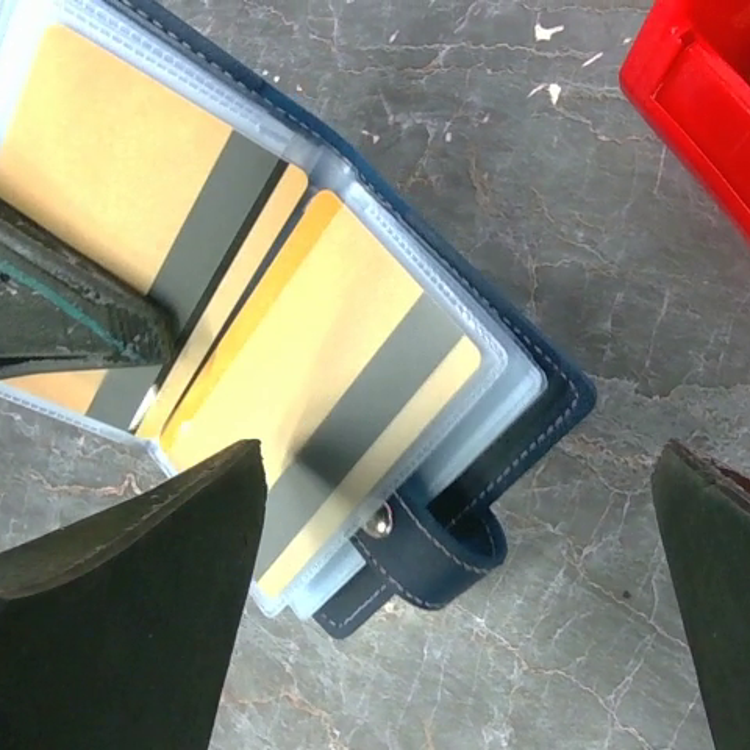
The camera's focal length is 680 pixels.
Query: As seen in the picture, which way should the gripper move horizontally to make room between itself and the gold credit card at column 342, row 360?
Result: Right.
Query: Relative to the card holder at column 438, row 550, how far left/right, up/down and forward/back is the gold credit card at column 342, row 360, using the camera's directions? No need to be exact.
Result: Left by 2 centimetres, up by 4 centimetres and forward by 0 centimetres.
